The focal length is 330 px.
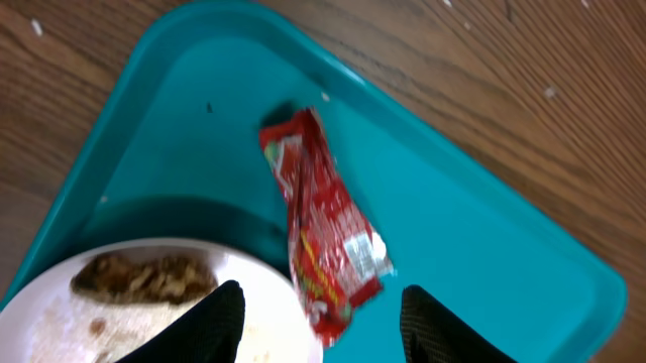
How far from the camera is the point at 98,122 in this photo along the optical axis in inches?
5.93

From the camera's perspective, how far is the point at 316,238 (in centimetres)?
19.5

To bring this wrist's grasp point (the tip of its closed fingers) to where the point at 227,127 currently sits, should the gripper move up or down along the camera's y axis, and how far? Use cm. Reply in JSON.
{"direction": "up", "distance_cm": 6.4}

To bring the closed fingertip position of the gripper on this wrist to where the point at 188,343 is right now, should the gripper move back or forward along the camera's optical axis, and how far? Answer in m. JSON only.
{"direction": "back", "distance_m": 0.035}

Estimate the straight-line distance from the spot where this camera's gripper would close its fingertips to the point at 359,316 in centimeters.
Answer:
15.7

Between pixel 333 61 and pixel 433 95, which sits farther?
pixel 433 95

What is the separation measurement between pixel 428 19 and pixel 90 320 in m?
0.262

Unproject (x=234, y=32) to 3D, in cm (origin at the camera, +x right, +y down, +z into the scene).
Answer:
(-4.4, -7.3, 15.9)

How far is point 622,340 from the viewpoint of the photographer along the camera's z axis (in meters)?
0.316

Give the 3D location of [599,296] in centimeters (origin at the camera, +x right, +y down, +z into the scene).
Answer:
(23.8, 9.9, 28.2)

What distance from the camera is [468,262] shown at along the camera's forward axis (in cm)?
24.2

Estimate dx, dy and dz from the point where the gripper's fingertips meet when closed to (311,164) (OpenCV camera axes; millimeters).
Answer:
(-7, -44, 81)

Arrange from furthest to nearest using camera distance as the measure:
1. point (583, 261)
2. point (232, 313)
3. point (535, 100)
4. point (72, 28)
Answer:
point (583, 261), point (535, 100), point (72, 28), point (232, 313)

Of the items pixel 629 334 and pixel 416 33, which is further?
pixel 629 334

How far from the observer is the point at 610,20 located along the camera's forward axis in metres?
0.205

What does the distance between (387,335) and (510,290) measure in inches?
4.18

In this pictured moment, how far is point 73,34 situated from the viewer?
0.152 m

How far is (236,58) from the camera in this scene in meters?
0.165

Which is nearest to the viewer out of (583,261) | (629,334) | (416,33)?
(416,33)

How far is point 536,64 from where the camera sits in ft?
0.669

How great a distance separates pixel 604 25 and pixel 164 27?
10.10 inches

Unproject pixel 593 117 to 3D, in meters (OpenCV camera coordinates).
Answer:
(0.186, -0.046, 0.226)

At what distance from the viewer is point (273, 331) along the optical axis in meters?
0.221

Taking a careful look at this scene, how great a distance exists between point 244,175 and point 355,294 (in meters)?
0.105

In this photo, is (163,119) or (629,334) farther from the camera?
(629,334)

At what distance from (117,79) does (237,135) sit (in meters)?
0.064

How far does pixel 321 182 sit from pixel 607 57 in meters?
0.206
